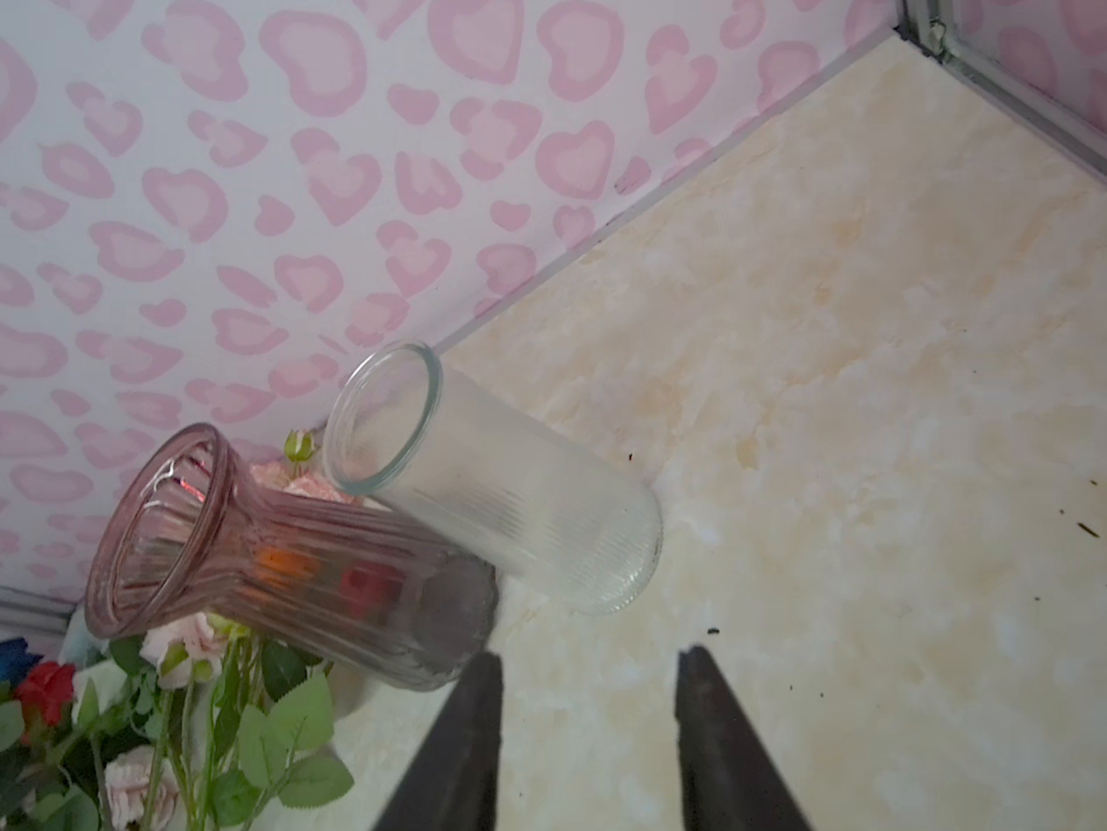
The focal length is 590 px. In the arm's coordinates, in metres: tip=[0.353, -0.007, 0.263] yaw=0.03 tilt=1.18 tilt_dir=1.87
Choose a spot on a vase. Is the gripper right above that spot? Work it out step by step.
Vase: pixel (340, 577)
Going straight down, the gripper lands at: (878, 759)
Offset right in the picture ≈ -0.238 m
Offset up in the picture ≈ 0.083 m
Picture right, in the arm's axes = (cos(yaw), sin(yaw)) = (cos(0.03), sin(0.03)) = (1.000, 0.030)
Picture up, in the arm's axes = (-sin(yaw), cos(yaw)) = (-0.030, 1.000)
Move = offset right × picture right + offset up × picture up = -0.238 × (1.000, 0.030) + 0.083 × (-0.030, 1.000) = (-0.240, 0.076) m
New position = tip + move = (0.353, -0.007) + (-0.240, 0.076) = (0.113, 0.069) m
Distance to move = √((-0.240)² + 0.076²) = 0.252 m
Lined up (within 0.02 m)? 0.252 ≥ 0.02, so no
